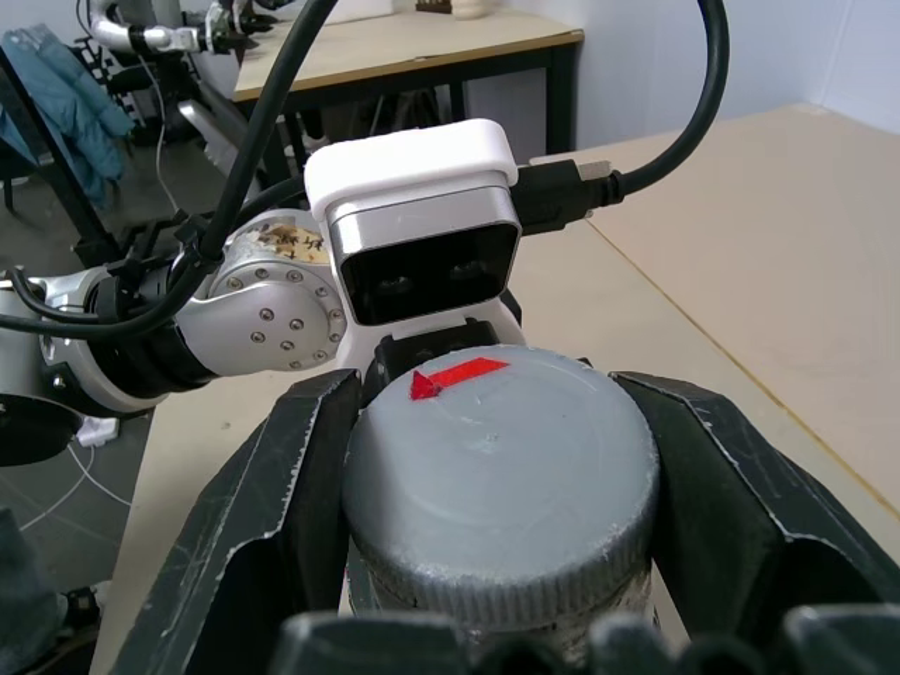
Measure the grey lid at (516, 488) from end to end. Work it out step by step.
True span ~ 4.4 cm
Edge pixels: (348, 465), (653, 507)
Apparent span = sqrt((653 - 348)**2 + (507 - 465)**2) = 308 px
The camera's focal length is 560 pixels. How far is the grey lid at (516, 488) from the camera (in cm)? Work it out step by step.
Distance from the camera = focal length * true span / apparent span = 560 * 4.4 / 308 = 8.0 cm
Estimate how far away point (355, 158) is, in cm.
12.1
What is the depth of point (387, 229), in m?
0.119
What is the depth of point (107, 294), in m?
0.231
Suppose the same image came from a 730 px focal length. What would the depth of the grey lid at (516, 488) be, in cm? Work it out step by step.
Distance from the camera = focal length * true span / apparent span = 730 * 4.4 / 308 = 10.4 cm
